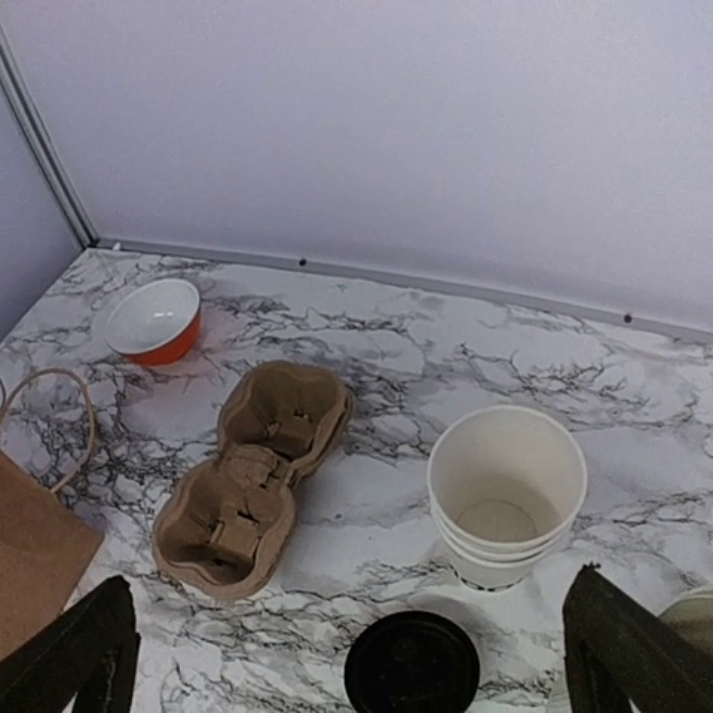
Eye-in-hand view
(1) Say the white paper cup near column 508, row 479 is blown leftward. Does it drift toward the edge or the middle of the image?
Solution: The middle
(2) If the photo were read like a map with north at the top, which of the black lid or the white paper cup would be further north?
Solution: The white paper cup
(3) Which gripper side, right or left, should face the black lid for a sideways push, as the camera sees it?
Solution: Right
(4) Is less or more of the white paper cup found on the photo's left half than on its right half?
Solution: Less
